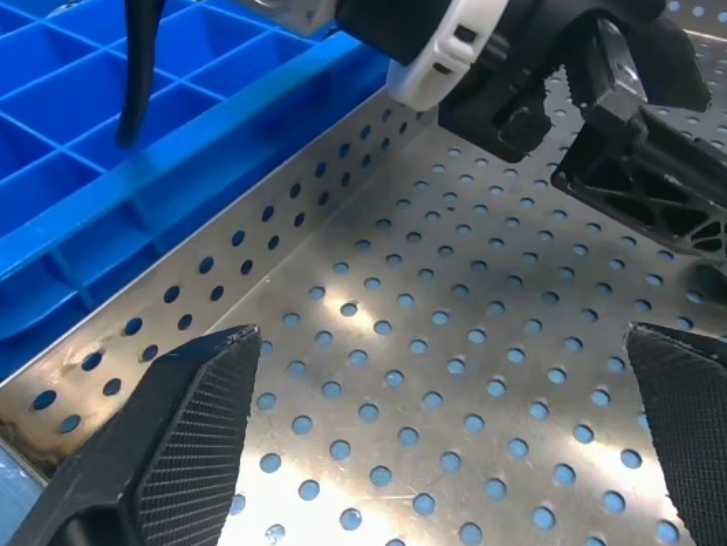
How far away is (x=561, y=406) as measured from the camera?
18.0 centimetres

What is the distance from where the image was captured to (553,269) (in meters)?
0.220

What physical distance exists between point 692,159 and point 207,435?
5.93 inches

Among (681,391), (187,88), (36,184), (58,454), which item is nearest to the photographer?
(681,391)

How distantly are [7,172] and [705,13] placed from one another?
408mm

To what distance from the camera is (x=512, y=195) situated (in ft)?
0.822

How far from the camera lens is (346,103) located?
23.6cm

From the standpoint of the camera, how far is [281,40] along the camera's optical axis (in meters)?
0.271

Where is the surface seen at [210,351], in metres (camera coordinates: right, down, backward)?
(-0.022, 0.011, -0.079)

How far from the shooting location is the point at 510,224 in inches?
9.44

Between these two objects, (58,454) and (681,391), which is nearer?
(681,391)

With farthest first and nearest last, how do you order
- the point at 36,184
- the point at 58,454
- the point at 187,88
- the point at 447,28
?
the point at 187,88, the point at 36,184, the point at 58,454, the point at 447,28

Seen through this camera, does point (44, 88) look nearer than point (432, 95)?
No

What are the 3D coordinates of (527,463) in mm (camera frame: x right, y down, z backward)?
(52, 60, -168)

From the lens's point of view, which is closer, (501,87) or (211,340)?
(211,340)

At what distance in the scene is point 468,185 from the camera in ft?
0.837

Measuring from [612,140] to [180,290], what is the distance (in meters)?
0.140

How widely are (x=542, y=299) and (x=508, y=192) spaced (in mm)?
63

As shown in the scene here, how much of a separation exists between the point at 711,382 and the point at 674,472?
1.9 centimetres

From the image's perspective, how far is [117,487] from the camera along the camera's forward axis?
0.184 ft

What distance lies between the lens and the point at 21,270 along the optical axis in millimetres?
149

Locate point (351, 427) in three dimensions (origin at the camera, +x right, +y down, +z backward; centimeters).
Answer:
(-0.4, 5.1, -17.8)

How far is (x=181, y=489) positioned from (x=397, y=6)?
120 mm
